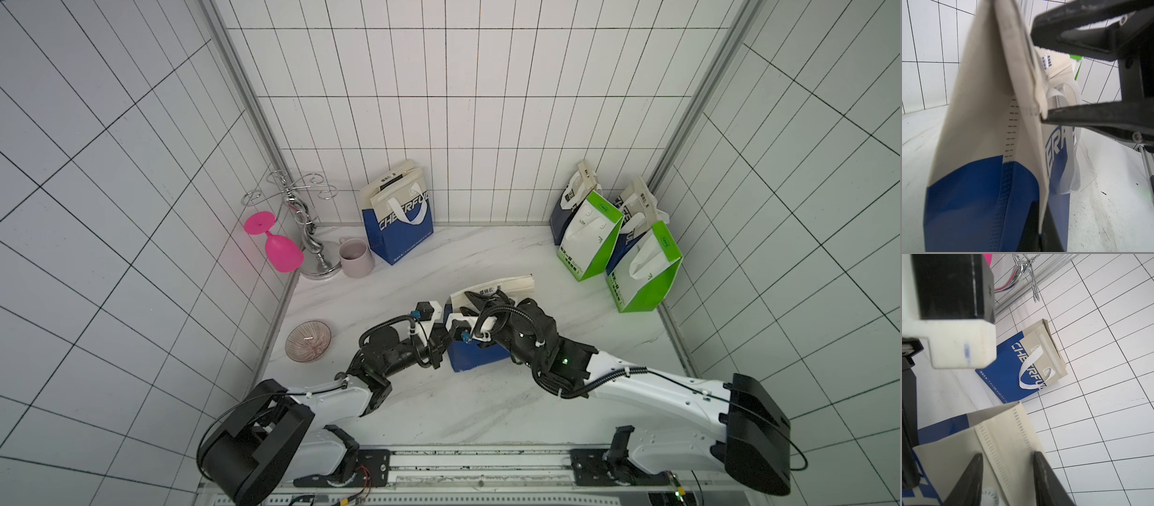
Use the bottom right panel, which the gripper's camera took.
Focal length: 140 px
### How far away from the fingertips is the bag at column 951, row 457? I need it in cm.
about 4.0 cm

